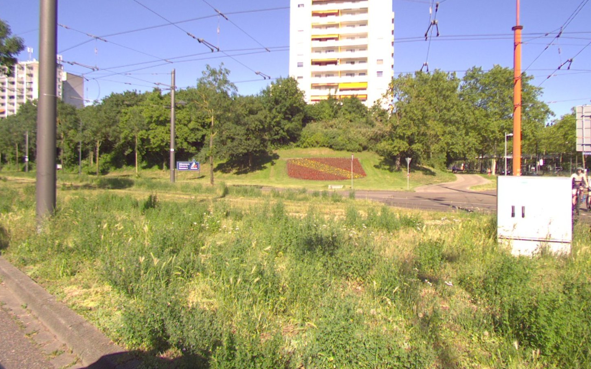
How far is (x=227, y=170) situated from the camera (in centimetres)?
5106

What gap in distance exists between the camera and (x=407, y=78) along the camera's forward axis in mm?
47875

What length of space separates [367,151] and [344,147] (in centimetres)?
315

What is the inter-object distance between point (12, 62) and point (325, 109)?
47.0 m

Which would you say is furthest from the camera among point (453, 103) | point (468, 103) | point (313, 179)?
point (453, 103)

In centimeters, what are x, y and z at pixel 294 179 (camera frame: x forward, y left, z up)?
(4396, 12, 55)

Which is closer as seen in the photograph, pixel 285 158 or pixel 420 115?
pixel 420 115

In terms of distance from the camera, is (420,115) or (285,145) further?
(285,145)

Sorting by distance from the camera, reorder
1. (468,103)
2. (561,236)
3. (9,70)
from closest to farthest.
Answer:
(561,236) → (9,70) → (468,103)

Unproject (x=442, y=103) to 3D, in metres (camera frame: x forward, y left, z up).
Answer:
(70.34, -26.02, 13.91)

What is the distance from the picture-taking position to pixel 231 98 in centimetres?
2574

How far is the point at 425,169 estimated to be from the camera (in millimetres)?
53651

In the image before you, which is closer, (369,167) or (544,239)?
(544,239)

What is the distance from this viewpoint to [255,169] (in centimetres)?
4933

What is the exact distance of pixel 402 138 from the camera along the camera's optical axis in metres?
45.8

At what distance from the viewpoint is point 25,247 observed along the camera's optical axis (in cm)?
679

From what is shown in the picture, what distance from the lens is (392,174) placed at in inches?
1846

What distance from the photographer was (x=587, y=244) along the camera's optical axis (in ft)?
21.4

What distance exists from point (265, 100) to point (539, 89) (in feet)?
160

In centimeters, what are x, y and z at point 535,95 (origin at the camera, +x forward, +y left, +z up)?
(6789, -4140, 1495)

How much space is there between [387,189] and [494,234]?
2950cm

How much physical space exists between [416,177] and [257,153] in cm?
1884

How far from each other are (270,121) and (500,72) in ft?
142
